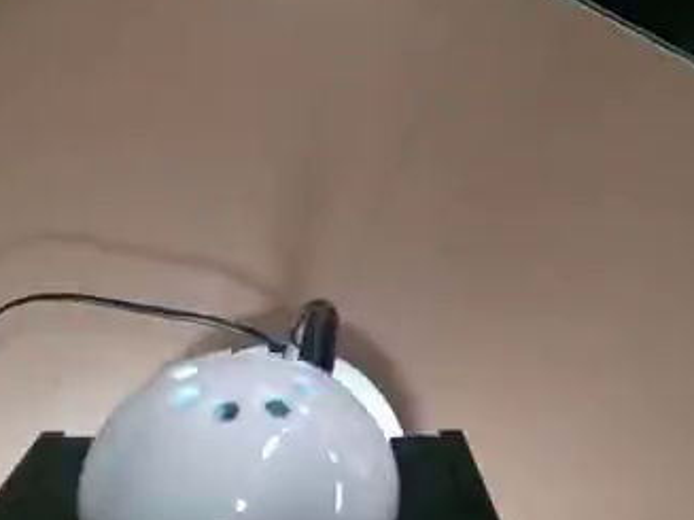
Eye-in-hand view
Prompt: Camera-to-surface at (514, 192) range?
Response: approximately 57.7 centimeters

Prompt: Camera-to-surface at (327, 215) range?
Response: approximately 54.3 centimeters

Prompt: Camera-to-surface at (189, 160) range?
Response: approximately 53.3 centimeters

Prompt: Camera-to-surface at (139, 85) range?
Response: approximately 53.7 centimeters

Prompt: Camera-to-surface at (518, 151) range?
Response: approximately 58.5 centimeters

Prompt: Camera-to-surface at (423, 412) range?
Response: approximately 52.5 centimeters

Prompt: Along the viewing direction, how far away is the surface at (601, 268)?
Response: approximately 57.6 centimeters

